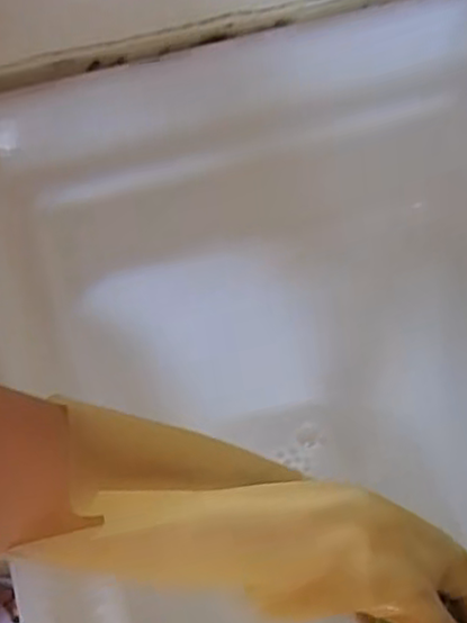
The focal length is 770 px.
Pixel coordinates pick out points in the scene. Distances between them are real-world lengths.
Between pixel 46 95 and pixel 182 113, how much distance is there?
96 mm

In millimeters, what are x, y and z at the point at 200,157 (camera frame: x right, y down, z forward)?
(-23, -109, 594)

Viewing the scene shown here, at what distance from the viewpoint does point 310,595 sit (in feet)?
1.209

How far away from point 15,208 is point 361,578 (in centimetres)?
35.7

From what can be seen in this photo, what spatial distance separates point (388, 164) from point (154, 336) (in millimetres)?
215

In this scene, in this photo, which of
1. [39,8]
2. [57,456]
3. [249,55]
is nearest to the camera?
[57,456]

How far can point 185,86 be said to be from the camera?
594mm

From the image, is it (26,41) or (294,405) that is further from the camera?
(294,405)

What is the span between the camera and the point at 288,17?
1.966ft

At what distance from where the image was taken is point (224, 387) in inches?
23.80

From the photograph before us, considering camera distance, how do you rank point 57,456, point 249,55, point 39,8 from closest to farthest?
point 57,456, point 39,8, point 249,55

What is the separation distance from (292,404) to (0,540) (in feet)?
1.150

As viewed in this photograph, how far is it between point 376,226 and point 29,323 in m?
0.261

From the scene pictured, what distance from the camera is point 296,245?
588 mm

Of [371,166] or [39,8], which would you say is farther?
[371,166]

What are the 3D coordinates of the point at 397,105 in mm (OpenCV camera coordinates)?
(122, -149, 605)

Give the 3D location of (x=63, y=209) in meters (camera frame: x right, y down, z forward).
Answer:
(-0.121, -0.069, 0.572)

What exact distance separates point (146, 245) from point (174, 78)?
0.401 feet

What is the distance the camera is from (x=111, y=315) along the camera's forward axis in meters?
0.567

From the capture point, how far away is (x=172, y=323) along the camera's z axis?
582mm

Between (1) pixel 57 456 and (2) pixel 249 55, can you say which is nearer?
(1) pixel 57 456

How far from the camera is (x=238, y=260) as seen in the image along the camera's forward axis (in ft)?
1.899

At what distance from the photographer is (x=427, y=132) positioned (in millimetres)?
598
